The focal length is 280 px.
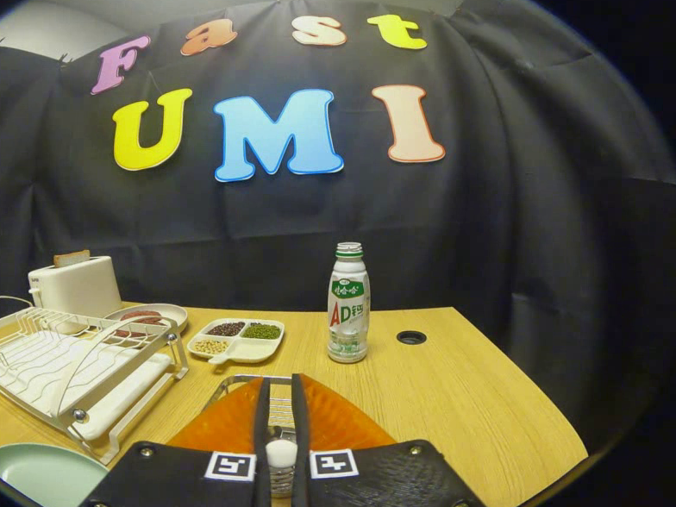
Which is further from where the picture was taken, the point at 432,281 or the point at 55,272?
the point at 432,281

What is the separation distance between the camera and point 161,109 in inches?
25.69

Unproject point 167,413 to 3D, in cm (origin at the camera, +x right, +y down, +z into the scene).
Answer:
(-18.7, 21.4, 23.2)

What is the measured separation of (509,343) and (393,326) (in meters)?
0.421

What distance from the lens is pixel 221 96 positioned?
669 millimetres

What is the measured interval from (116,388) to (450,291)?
0.792m

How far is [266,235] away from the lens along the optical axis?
71.6 centimetres

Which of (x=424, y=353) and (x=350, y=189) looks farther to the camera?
(x=350, y=189)

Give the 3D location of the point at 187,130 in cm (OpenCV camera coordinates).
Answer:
(-41.8, -42.6, 67.0)

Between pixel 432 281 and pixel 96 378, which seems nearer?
pixel 96 378

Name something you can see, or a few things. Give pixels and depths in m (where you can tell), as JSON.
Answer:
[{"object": "pale spoon handle", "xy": [281, 453]}, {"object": "toaster", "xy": [73, 285], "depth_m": 0.382}, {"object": "pale green plate", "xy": [46, 472]}, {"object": "empty white dish rack", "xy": [70, 363]}, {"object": "wooden bench", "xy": [466, 411], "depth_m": 0.254}, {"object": "milk bottle", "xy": [347, 302], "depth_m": 0.380}]

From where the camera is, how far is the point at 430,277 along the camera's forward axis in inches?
29.21

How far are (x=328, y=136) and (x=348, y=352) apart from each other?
0.609m

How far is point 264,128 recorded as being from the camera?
68.9 centimetres

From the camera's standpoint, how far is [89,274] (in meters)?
0.436

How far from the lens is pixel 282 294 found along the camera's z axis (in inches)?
28.73

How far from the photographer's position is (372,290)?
29.14 inches

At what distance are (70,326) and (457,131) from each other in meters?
1.107
